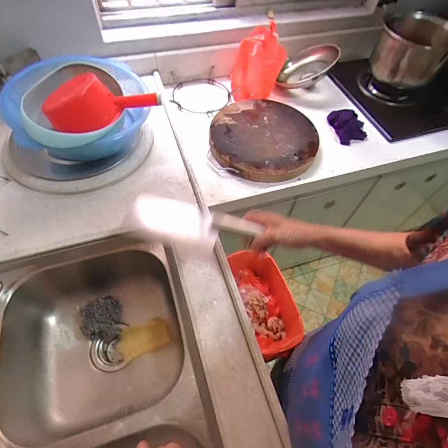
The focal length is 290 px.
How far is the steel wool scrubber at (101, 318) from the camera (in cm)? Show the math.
Edge pixels: (107, 294), (107, 342)
True span ≈ 11.8 cm
Apparent span = 342 - 294 = 48 px
Distance = focal length * true span / apparent span = 290 * 11.8 / 48 = 71.3 cm
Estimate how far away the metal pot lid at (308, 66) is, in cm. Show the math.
Edge pixels: (276, 84), (340, 48)
True span ≈ 26.4 cm
Apparent span = sqrt((340 - 276)^2 + (84 - 48)^2) = 73 px
Distance = focal length * true span / apparent span = 290 * 26.4 / 73 = 104.9 cm
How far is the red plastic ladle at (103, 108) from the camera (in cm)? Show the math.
Edge pixels: (62, 132), (155, 93)
True span ≈ 23.5 cm
Apparent span = sqrt((155 - 62)^2 + (132 - 93)^2) = 101 px
Distance = focal length * true span / apparent span = 290 * 23.5 / 101 = 67.5 cm
